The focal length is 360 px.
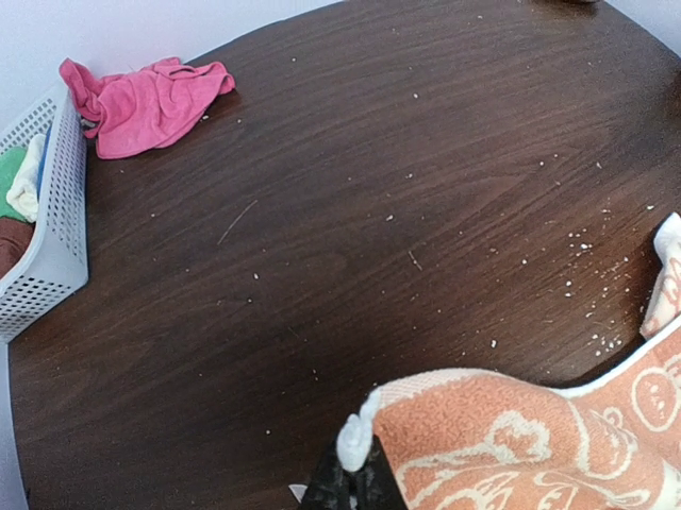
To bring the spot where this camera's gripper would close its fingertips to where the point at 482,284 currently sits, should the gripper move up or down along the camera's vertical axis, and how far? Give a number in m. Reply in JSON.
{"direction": "up", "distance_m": 0.039}

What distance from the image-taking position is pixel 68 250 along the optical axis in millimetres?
281

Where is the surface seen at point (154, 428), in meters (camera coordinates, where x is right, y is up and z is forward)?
(-0.163, -0.137, 0.249)

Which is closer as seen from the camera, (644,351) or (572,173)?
(644,351)

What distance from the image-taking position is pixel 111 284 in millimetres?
314

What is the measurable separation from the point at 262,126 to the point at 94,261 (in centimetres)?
24.3

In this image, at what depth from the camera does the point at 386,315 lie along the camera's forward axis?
0.866ft

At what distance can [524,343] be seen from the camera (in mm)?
239

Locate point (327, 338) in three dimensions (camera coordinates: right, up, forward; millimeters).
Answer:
(-17, -54, 263)

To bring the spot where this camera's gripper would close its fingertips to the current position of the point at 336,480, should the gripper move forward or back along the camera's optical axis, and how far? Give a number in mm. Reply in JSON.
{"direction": "back", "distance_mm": 24}

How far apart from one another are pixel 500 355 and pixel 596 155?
23.5 centimetres

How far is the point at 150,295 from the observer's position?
0.301m

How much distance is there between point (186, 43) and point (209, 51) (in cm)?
4.0

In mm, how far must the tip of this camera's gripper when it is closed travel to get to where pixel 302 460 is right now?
164

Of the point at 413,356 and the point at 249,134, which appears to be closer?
the point at 413,356

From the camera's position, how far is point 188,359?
27.1 cm

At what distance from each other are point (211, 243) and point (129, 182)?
6.72 inches

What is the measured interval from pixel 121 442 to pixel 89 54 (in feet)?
1.719

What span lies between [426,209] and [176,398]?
0.863ft

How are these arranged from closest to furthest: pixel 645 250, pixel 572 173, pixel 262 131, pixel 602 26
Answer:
1. pixel 645 250
2. pixel 572 173
3. pixel 262 131
4. pixel 602 26

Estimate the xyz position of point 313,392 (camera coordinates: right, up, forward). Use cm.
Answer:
(-2.6, -9.2, 24.8)

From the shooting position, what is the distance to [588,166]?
29.1 centimetres

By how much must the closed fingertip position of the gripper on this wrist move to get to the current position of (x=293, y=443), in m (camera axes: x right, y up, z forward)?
(-0.042, -0.075, 0.141)

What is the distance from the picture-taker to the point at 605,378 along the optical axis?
0.208m

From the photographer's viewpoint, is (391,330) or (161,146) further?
(161,146)

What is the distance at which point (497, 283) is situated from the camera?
0.261 m

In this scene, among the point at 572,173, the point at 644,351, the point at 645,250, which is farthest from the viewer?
the point at 572,173
